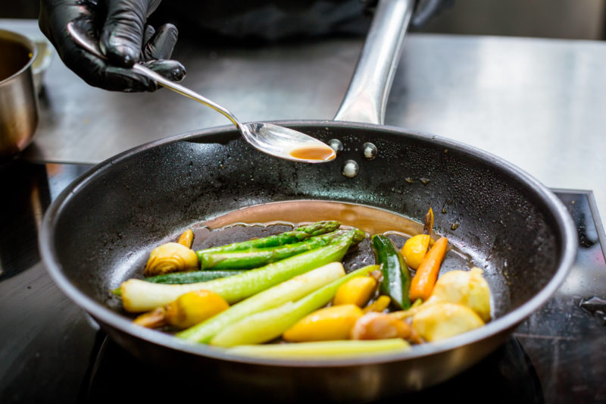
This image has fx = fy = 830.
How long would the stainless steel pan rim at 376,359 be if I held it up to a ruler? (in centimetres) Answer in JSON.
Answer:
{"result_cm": 24.5}
